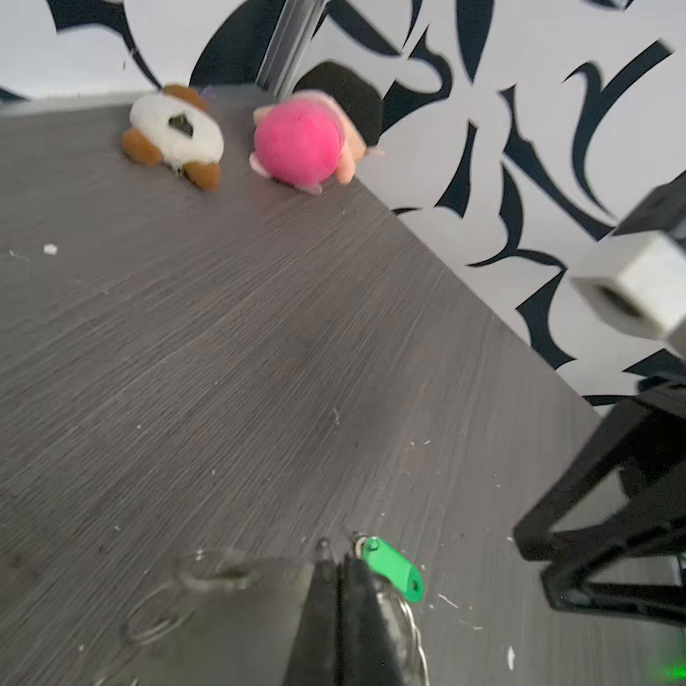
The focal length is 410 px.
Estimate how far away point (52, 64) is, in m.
0.34
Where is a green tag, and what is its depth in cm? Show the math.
Position in the image: (386, 560)
Edges: (361, 540), (423, 593)
Span in the image = √((423 − 361)² + (593 − 540)²) = 82 px
Actual span ≈ 5.2 cm
Distance from the camera = focal length × actual span ÷ span in the image = 410 × 5.2 ÷ 82 = 26.0 cm
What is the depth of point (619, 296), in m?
0.14
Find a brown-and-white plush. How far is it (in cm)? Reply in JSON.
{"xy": [173, 133], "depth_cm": 34.1}
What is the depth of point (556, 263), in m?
0.57
